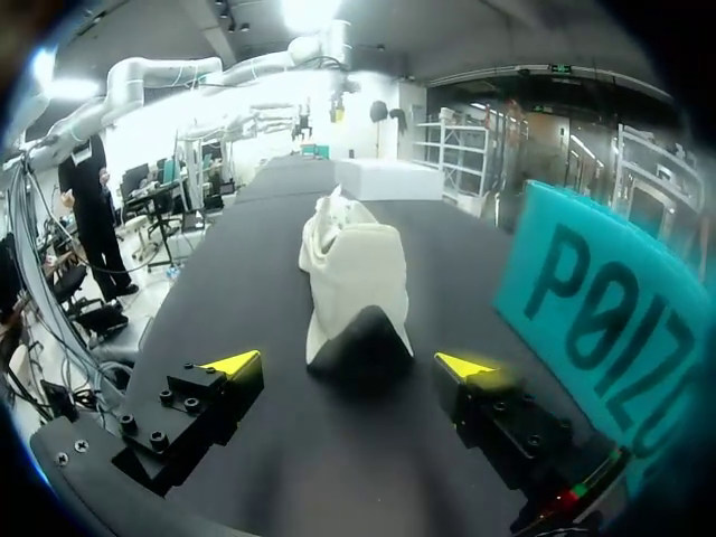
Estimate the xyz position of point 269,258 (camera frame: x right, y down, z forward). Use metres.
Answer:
(-0.128, -0.019, 0.357)

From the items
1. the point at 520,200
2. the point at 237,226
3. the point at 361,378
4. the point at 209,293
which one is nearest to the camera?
the point at 361,378

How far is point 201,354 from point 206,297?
10.3 cm

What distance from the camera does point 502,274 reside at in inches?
12.61

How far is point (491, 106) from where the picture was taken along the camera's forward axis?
246.5 centimetres

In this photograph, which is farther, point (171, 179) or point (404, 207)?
point (171, 179)

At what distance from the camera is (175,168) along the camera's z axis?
1.797m

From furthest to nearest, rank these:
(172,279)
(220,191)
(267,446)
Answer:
(220,191), (172,279), (267,446)

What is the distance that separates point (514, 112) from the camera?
223.7 cm

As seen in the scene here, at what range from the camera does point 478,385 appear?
0.064m

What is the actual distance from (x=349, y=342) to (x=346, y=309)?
27mm

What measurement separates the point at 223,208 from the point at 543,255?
2798 millimetres

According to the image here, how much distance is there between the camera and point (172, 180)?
1844mm

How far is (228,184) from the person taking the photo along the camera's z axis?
3.058m

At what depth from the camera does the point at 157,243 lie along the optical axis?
7.550ft

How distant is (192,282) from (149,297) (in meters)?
1.862

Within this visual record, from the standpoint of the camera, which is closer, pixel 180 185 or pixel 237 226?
pixel 237 226

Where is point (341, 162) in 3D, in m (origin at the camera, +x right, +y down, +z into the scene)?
(-0.032, -0.419, 0.844)

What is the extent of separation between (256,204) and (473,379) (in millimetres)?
732

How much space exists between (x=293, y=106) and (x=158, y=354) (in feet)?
6.300

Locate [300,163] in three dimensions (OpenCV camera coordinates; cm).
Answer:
(-43.2, -93.3, 187.2)

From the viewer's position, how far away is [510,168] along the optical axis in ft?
8.917

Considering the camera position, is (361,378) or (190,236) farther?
(190,236)
